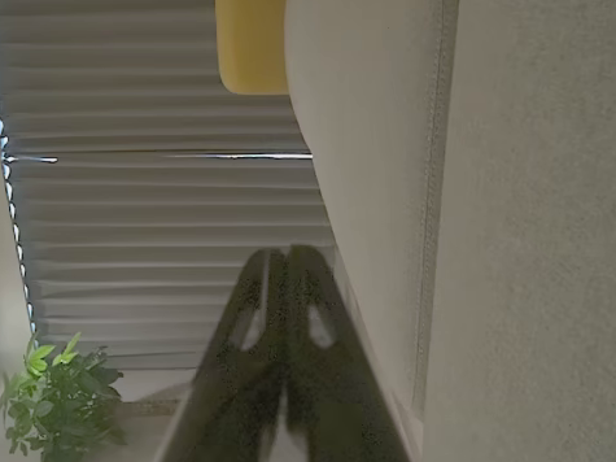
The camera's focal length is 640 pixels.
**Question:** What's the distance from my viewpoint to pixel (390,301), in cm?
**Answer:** 74.6 cm

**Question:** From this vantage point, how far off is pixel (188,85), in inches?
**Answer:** 149.1 in

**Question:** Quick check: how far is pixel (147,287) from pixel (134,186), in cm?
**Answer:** 69.9 cm

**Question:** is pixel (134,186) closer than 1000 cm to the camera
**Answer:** yes

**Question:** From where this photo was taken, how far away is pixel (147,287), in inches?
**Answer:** 165.8 in

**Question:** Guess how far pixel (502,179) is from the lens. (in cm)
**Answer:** 30.4 cm

